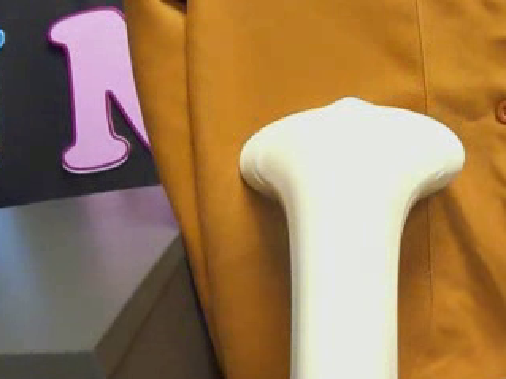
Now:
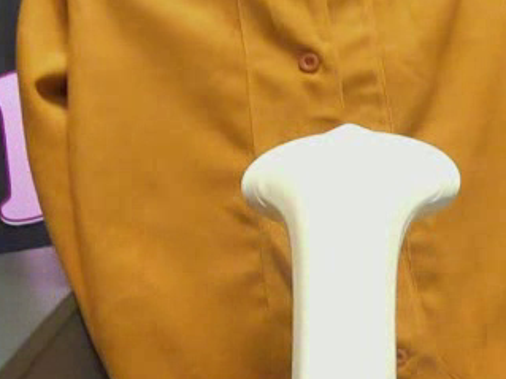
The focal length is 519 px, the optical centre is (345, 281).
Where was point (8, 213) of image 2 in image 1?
[72, 160]
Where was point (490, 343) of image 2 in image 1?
out of view
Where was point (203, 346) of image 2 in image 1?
hidden
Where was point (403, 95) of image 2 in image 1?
out of view
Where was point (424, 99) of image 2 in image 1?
out of view
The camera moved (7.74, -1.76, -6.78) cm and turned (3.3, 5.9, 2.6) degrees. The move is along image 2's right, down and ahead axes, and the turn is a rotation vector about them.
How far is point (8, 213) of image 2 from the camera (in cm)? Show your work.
Same point in image 1: (72, 160)
Lens distortion: too large to triangulate
Depth ≈ 80.2 cm
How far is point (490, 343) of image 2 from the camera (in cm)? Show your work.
Same point in image 1: out of view, so can't triangulate
Depth ≈ 42.5 cm
